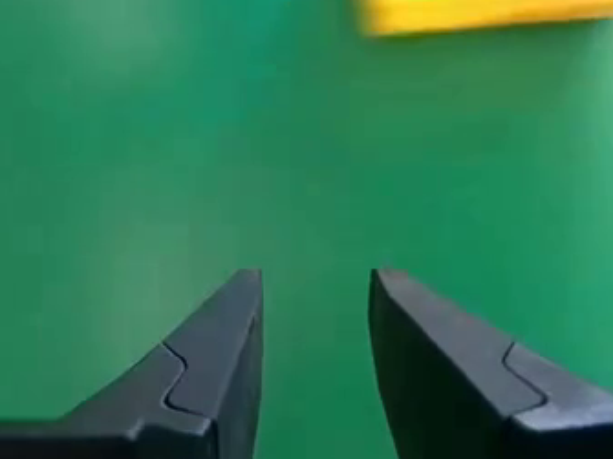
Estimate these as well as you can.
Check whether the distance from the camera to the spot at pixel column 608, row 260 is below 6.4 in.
no
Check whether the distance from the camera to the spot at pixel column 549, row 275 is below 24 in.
yes
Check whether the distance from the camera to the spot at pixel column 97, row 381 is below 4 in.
no
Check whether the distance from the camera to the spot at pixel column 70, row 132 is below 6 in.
no
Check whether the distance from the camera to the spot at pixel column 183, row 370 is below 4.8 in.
yes
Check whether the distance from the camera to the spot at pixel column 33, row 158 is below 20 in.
yes
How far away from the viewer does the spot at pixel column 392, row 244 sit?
10.2 in
